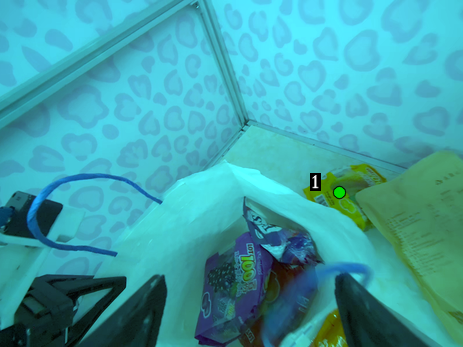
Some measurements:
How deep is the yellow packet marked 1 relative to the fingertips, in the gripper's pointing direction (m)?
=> 0.299
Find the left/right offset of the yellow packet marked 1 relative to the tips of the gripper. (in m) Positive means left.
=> -0.203
